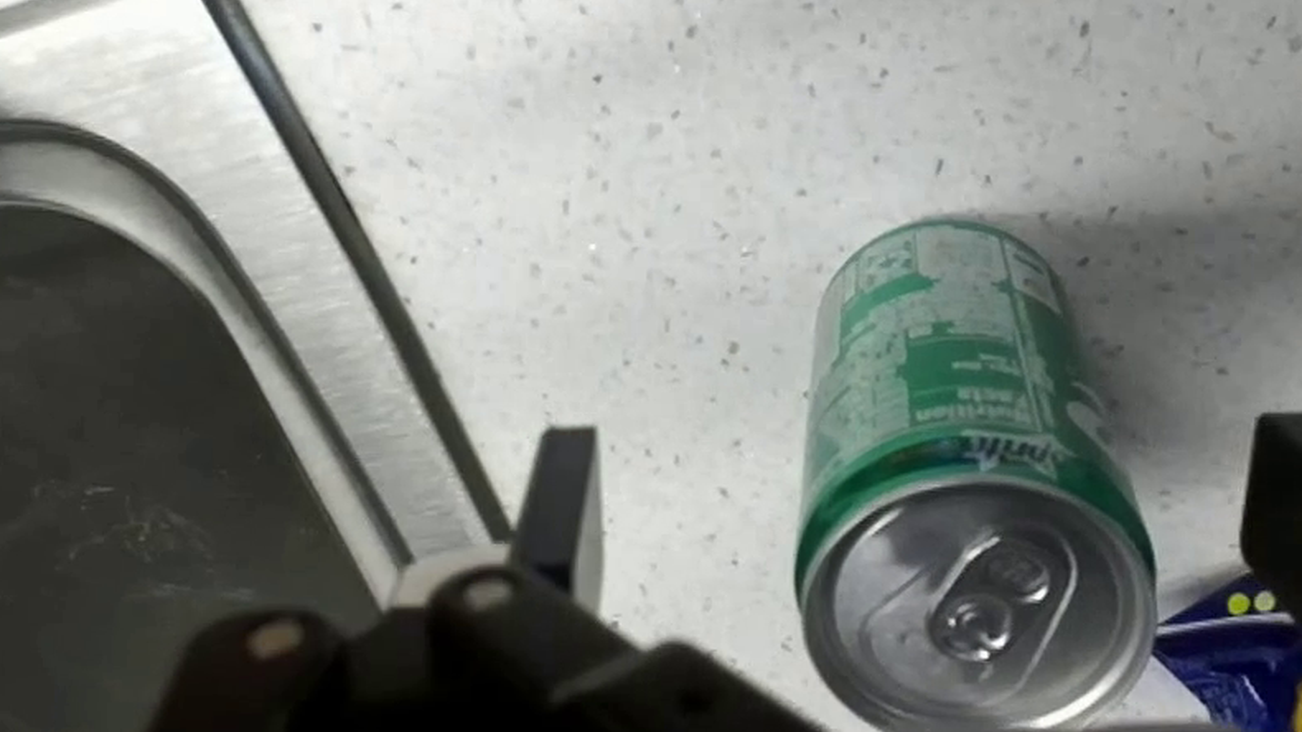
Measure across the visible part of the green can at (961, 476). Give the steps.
Actual size ≈ 5.1 cm
Opposite edges: (801, 476), (1126, 476)
Apparent size = 1126 - 801 = 325 px
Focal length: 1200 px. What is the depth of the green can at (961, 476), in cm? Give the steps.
Distance = focal length × actual size / apparent size = 1200 × 5.1 / 325 = 18.8 cm
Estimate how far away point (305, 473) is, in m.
0.33
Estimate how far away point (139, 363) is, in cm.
32.3
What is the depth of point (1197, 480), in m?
0.29
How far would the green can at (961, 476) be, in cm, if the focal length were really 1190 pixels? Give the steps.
Distance = focal length × actual size / apparent size = 1190 × 5.1 / 325 = 18.7 cm
